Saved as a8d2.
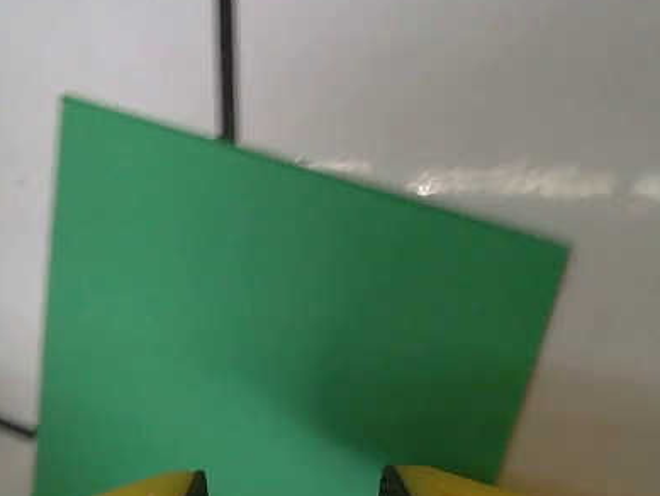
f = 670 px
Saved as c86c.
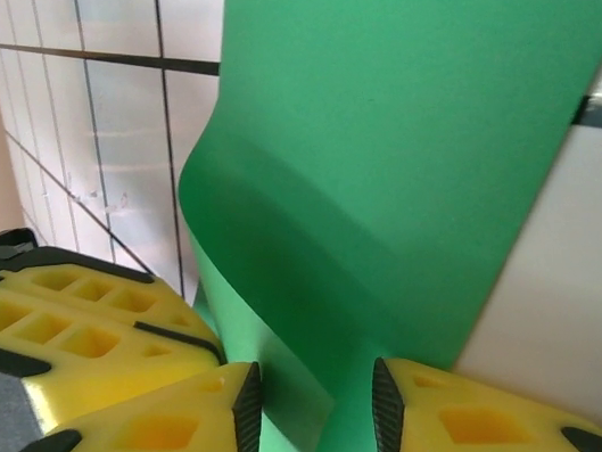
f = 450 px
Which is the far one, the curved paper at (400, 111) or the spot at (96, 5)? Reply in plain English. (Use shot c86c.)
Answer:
The spot at (96, 5).
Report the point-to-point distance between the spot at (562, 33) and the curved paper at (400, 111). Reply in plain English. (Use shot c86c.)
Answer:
They're about 30 millimeters apart.
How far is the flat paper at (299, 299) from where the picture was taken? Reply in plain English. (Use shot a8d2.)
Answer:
104 millimeters from the camera.
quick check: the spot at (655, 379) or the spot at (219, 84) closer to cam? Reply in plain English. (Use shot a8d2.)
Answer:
Going with the spot at (655, 379).
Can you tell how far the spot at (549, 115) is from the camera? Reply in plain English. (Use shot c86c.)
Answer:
Looks like 63 millimeters.
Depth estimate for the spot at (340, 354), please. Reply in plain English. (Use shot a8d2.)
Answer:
Approximately 101 millimeters.
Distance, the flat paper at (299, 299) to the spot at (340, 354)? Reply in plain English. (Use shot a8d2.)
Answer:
I'd say 10 millimeters.
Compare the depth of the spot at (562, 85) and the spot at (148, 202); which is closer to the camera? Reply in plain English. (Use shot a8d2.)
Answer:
The spot at (562, 85) is the nearer one.
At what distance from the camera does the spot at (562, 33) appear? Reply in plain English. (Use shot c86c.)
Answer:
Its depth is about 59 millimeters.
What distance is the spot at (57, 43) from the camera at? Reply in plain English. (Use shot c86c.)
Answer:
Approximately 269 millimeters.
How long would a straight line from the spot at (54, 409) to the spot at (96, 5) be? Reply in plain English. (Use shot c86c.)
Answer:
roughly 180 millimeters
